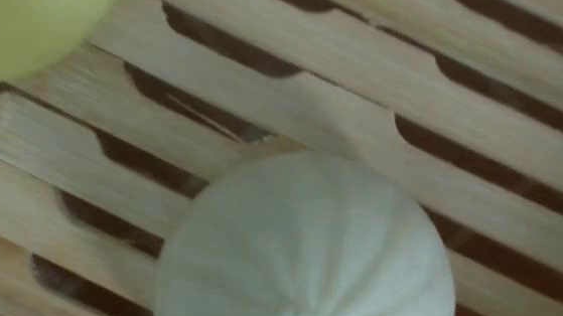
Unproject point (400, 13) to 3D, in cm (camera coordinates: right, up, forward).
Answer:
(2.3, 2.8, 18.4)

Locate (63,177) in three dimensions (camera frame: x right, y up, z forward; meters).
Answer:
(-0.043, -0.004, 0.178)

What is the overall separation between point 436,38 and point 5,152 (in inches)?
3.42

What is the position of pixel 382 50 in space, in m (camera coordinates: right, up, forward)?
(0.019, 0.020, 0.184)

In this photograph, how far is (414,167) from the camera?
182 mm

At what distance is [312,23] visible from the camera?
7.22 inches

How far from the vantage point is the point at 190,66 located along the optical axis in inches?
7.16

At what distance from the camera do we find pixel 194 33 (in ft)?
0.600

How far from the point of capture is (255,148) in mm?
181

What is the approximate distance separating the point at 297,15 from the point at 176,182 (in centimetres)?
4.0

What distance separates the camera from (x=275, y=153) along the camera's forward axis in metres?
0.179

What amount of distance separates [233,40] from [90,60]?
1.11 inches

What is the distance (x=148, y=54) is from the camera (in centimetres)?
18.1

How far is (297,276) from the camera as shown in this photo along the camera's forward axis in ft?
0.490

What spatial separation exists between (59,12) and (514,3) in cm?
8.7

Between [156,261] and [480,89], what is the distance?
7.1 cm

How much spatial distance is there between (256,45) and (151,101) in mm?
23

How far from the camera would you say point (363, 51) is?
0.602 feet
